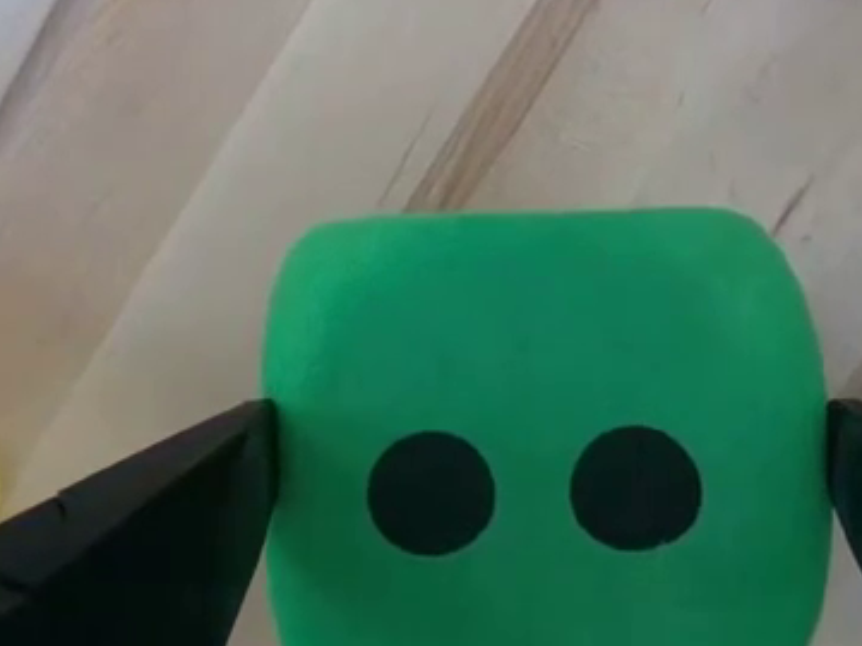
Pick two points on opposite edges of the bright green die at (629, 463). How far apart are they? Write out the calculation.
Physical size ≈ 7.5 cm
Opposite edges: (280, 469), (823, 461)
Apparent size = √((823 - 280)² + (469 - 461)²) = 543 px
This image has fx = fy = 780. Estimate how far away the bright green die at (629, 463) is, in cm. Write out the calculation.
Depth = focal length · physical size / apparent size = 780 · 7.5 / 543 = 10.8 cm
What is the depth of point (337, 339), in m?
0.11
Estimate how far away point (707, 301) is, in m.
0.11
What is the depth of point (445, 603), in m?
0.11
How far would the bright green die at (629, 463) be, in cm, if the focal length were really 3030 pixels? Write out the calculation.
Depth = focal length · physical size / apparent size = 3030 · 7.5 / 543 = 41.9 cm
